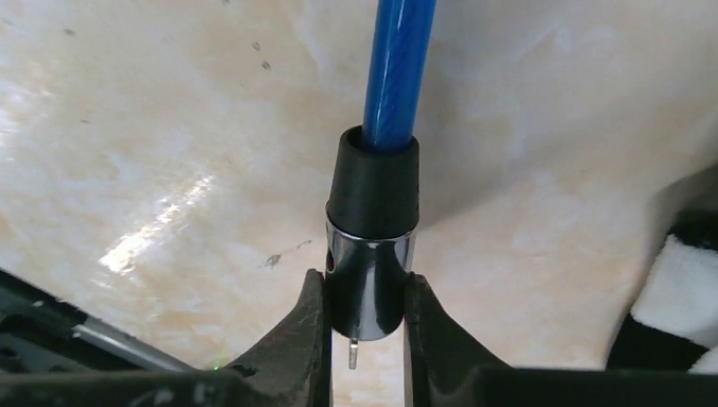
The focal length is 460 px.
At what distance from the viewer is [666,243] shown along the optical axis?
5.82 inches

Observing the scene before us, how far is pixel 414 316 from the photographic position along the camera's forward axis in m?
0.102

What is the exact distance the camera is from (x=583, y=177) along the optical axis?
147 millimetres

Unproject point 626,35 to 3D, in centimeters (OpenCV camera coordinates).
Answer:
(7.1, -4.5, 11.8)

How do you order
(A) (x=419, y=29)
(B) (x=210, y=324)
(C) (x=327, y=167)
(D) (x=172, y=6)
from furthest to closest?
(B) (x=210, y=324) > (C) (x=327, y=167) > (D) (x=172, y=6) > (A) (x=419, y=29)

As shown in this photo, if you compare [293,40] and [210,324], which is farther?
[210,324]

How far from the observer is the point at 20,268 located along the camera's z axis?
184mm

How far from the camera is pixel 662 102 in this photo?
0.129 metres

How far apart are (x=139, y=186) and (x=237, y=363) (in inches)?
3.96

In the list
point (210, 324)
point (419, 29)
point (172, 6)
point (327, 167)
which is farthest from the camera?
point (210, 324)

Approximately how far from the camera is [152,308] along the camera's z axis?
0.646 ft

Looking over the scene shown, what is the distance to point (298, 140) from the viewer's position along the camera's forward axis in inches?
5.64

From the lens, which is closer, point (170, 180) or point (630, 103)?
point (630, 103)

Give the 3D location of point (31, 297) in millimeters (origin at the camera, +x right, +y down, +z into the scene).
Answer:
(-132, 38, 193)

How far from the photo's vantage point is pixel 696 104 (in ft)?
0.422

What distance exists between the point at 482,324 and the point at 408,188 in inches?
4.27

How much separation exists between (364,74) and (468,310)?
0.112 meters

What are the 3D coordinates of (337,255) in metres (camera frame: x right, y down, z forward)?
(-0.006, 0.014, 0.125)

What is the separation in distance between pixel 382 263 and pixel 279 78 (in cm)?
5.9

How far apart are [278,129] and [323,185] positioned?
2.4 centimetres

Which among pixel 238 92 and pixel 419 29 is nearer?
pixel 419 29

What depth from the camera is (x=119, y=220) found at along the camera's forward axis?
167 mm

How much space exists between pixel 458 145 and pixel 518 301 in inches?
3.25
